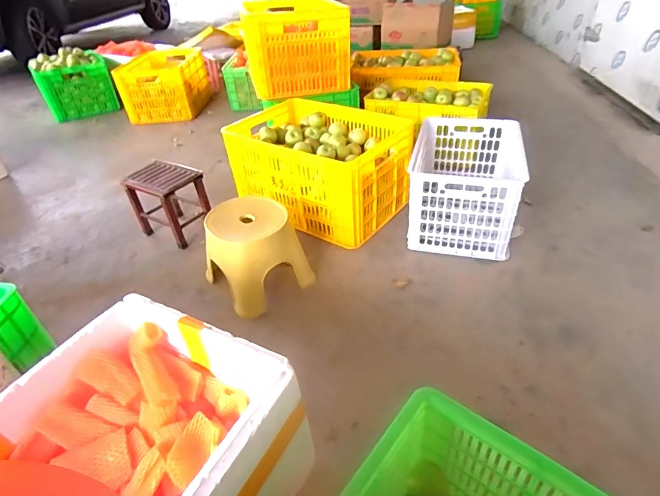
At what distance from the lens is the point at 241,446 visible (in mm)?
547

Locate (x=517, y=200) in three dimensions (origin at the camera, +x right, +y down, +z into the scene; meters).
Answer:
(0.542, -0.138, 1.127)

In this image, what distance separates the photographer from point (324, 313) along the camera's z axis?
1137mm

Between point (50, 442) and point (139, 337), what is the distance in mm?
207

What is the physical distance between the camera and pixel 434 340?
3.330 feet

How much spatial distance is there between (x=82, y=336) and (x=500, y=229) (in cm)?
109.2

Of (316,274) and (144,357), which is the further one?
(316,274)

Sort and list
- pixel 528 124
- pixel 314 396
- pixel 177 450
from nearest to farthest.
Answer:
pixel 177 450 → pixel 314 396 → pixel 528 124

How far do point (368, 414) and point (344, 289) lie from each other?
404 millimetres

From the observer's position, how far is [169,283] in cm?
128.4

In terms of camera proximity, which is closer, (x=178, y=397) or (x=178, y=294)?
(x=178, y=397)

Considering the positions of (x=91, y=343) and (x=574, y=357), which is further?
(x=574, y=357)

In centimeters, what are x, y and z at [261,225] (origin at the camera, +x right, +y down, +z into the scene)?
(-19.9, -6.8, 116.6)

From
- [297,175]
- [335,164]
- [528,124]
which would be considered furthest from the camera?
[528,124]

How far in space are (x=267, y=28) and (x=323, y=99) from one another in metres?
0.358

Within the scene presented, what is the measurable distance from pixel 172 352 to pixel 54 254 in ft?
3.155

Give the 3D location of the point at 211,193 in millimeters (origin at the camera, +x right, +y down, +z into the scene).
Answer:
(-519, -243, 1756)

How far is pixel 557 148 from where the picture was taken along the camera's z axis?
174.1cm

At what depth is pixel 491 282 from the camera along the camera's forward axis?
1161 millimetres

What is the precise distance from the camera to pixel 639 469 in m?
0.739

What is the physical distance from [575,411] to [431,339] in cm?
33.8

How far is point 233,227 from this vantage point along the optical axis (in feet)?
3.804

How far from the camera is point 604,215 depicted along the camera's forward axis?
139.1 cm
